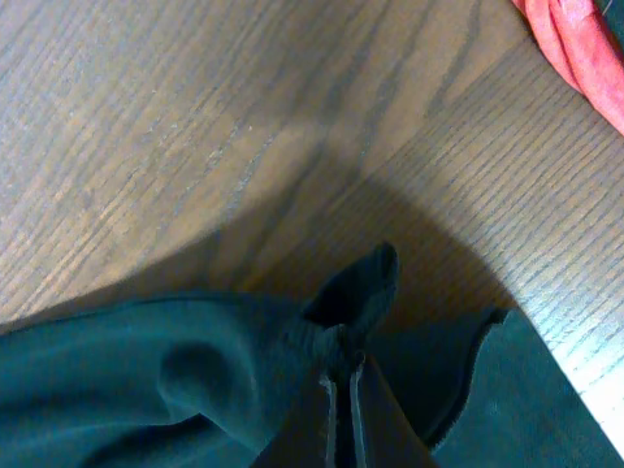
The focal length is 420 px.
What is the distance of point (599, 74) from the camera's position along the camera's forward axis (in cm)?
17.0

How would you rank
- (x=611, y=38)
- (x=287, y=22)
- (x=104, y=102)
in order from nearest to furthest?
(x=611, y=38), (x=287, y=22), (x=104, y=102)

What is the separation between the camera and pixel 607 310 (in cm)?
18.2

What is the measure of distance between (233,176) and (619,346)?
0.204 meters

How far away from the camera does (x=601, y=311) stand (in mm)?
183

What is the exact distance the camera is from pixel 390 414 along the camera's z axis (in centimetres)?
6.6

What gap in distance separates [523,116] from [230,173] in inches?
5.74

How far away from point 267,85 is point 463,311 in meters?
0.149

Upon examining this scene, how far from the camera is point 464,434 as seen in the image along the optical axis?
0.198 m

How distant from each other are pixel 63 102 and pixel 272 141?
129mm

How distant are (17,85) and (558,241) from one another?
12.07 inches

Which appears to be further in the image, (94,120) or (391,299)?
(94,120)

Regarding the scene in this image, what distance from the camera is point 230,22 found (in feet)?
0.714

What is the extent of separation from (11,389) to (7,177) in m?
0.131

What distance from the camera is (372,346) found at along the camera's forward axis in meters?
0.211

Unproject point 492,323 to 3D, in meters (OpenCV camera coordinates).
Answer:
(0.085, 0.042, 0.194)

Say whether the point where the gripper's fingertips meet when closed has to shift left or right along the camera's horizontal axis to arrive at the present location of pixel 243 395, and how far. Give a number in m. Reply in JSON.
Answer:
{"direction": "left", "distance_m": 0.040}

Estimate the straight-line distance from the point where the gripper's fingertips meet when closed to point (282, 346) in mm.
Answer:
115

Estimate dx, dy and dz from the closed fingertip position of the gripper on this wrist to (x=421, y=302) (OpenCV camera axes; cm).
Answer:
(4.8, -0.1, 11.0)

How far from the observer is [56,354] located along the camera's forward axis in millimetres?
263

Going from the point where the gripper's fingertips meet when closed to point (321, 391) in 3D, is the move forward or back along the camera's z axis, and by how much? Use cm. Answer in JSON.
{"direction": "back", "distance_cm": 2.1}

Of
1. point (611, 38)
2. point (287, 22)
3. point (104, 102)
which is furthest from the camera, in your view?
point (104, 102)

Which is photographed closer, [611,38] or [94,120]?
[611,38]

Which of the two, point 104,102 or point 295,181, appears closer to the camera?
point 295,181

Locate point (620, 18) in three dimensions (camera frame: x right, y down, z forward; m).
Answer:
(0.120, -0.084, 0.154)

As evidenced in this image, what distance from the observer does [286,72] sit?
21.2cm

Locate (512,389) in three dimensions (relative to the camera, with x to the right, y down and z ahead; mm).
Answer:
(96, 74, 195)
